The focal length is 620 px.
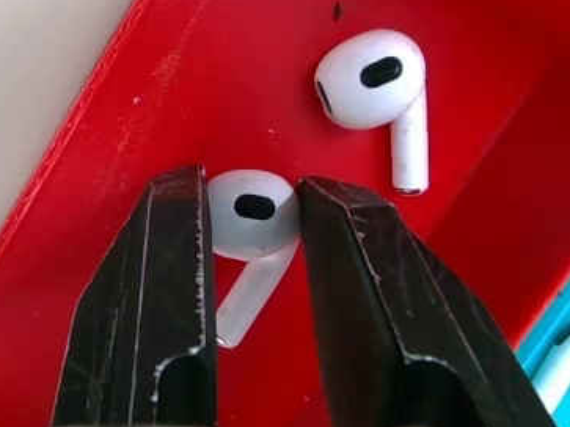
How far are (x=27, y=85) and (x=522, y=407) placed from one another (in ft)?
0.266

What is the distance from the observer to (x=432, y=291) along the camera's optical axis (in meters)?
0.074

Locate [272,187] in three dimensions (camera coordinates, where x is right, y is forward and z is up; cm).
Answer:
(-0.2, 9.9, 0.4)

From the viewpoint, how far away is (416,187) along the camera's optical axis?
0.383 ft

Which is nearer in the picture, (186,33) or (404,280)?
(404,280)

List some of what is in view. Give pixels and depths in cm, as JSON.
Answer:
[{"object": "earbuds", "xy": [258, 223], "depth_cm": 9.8}, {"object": "tray", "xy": [189, 16], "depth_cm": 9.8}]

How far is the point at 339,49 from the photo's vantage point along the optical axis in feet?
0.329

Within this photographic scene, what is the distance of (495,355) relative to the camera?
69 mm

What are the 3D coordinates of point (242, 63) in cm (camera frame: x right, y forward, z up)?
(-0.7, 10.3, 2.5)

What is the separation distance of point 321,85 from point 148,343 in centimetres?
5.8

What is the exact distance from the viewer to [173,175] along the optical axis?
0.103 metres

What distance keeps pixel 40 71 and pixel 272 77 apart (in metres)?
0.039

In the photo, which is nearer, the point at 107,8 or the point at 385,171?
the point at 107,8

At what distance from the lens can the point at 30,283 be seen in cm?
10.4

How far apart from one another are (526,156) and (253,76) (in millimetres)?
51

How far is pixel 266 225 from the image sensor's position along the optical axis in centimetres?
9.9

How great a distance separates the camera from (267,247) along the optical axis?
3.97 inches

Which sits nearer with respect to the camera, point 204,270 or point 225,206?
point 204,270
